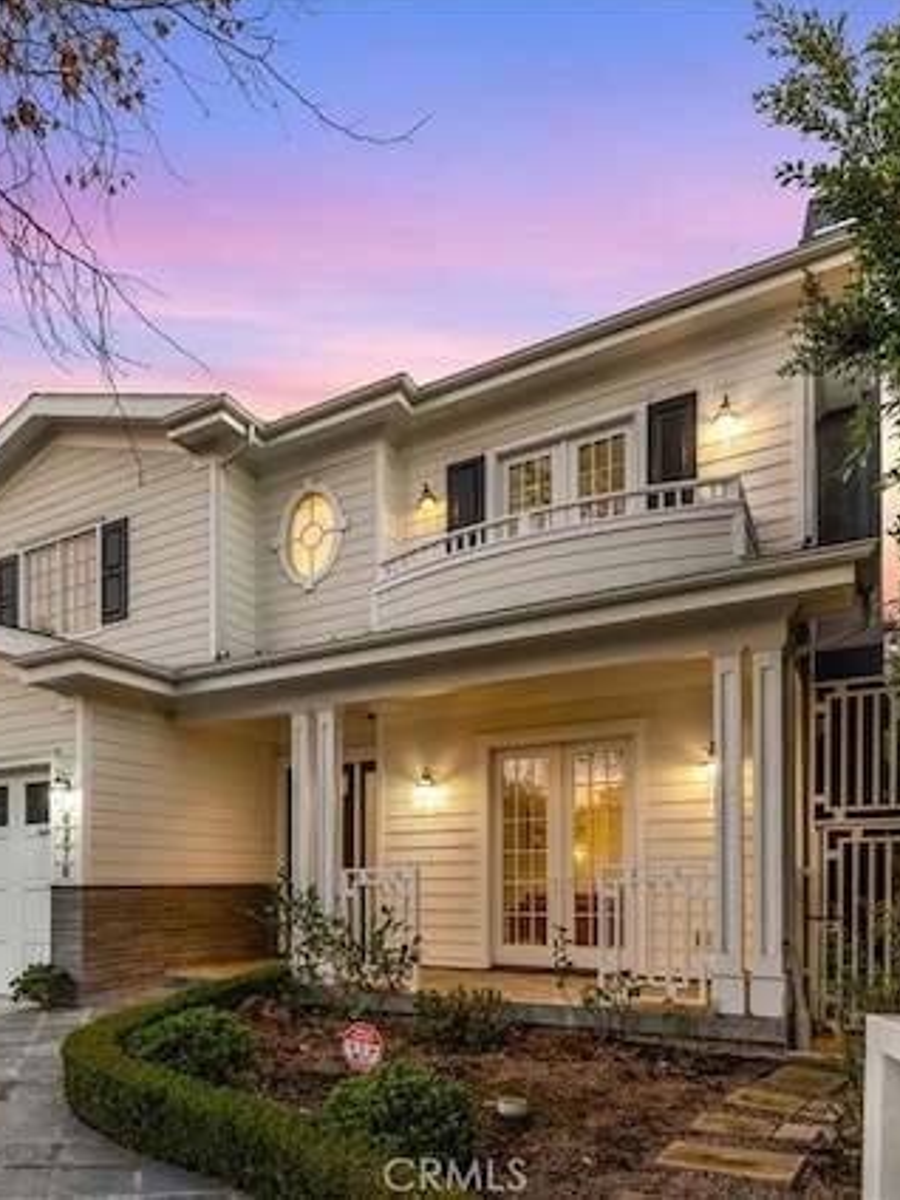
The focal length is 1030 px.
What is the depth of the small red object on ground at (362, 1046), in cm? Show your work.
Edge pixels: (362, 1020), (362, 1073)
Actual size ~ 28.1 cm
Apparent size = 1073 - 1020 = 53 px
Depth = focal length * actual size / apparent size = 1030 * 28.1 / 53 = 546.1 cm
